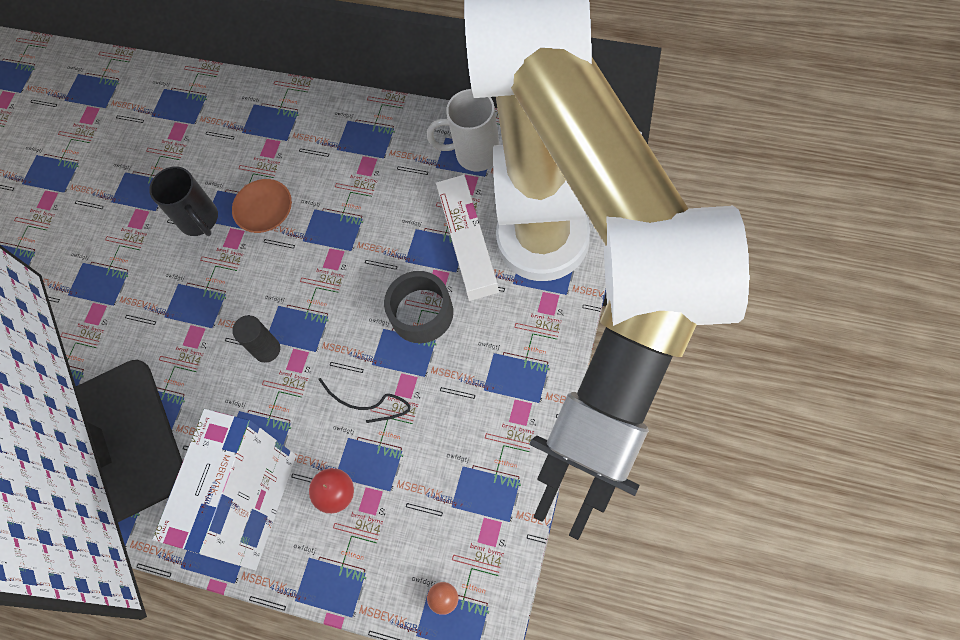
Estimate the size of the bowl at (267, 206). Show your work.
Actual size ~ 9.2 cm
Edges: (232, 206), (290, 206)
Apparent size = 290 - 232 = 58 px
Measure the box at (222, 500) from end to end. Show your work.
Actual size ~ 16.1 cm
Edges: (204, 555), (250, 421)
Apparent size = sqrt((250 - 204)**2 + (555 - 421)**2) = 142 px
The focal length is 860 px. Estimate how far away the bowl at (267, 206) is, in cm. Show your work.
Distance from the camera = focal length * actual size / apparent size = 860 * 9.2 / 58 = 136.4 cm
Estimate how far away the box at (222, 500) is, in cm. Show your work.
Distance from the camera = focal length * actual size / apparent size = 860 * 16.1 / 142 = 97.5 cm
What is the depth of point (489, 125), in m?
1.25
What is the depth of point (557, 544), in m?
1.83
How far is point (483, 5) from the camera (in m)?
0.79
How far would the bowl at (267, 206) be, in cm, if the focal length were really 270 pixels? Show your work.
Distance from the camera = focal length * actual size / apparent size = 270 * 9.2 / 58 = 42.8 cm
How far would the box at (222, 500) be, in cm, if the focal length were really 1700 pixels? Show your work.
Distance from the camera = focal length * actual size / apparent size = 1700 * 16.1 / 142 = 192.7 cm
